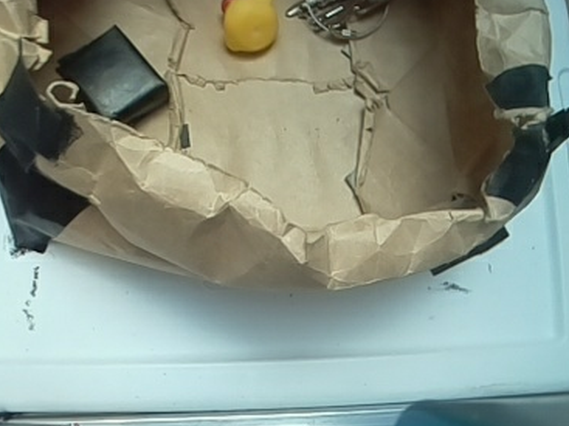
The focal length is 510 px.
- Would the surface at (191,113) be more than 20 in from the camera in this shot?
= No.
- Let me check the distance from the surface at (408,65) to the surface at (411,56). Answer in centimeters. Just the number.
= 0.6
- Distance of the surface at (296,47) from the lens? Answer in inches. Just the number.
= 13.2
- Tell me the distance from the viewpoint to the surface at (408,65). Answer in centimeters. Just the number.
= 34.1
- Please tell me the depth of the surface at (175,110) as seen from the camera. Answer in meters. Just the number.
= 0.312
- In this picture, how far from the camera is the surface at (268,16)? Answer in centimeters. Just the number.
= 32.3
